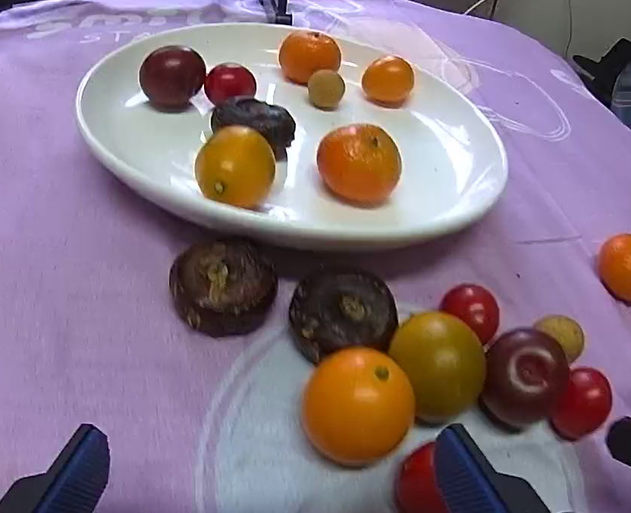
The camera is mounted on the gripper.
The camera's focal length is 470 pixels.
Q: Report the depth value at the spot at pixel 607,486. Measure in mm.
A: 159 millimeters
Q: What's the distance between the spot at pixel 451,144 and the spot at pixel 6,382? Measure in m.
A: 0.285 meters
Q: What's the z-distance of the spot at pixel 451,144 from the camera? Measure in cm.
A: 29.8 centimeters
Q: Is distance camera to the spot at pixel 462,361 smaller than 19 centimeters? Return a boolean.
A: true
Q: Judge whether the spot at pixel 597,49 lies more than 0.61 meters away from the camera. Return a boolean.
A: true
